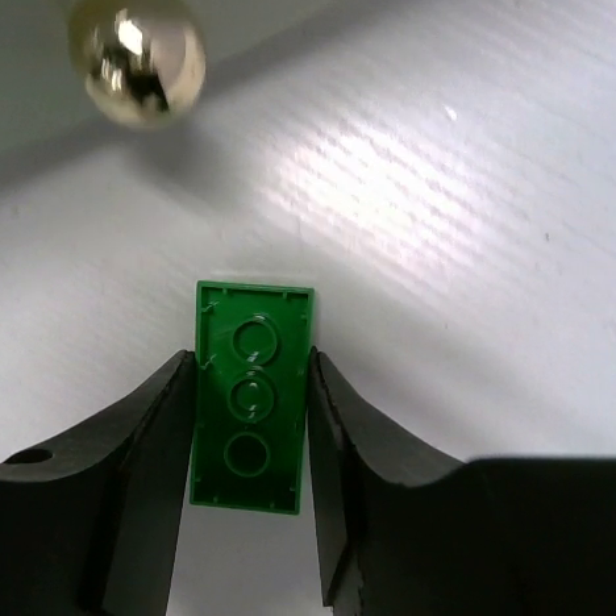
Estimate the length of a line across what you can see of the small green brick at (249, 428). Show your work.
Physical size ≈ 6.0 cm
Edge pixels: (247, 508), (255, 286)
Apparent size = sqrt((255 - 247)^2 + (508 - 286)^2) = 222 px
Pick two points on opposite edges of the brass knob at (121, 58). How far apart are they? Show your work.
Physical size ≈ 2.2 cm
Edge pixels: (73, 62), (204, 52)
Apparent size = sqrt((204 - 73)^2 + (62 - 52)^2) = 131 px
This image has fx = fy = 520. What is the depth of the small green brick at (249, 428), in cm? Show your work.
Depth = focal length * physical size / apparent size = 520 * 6.0 / 222 = 14.1 cm
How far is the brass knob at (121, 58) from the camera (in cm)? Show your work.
Depth = focal length * physical size / apparent size = 520 * 2.2 / 131 = 8.7 cm
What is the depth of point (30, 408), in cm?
15.9
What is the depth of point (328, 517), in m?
0.092
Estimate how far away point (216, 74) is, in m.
0.144
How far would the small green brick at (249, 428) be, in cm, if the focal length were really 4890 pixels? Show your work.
Depth = focal length * physical size / apparent size = 4890 * 6.0 / 222 = 132.2 cm
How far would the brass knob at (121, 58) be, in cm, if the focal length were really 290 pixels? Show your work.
Depth = focal length * physical size / apparent size = 290 * 2.2 / 131 = 4.9 cm
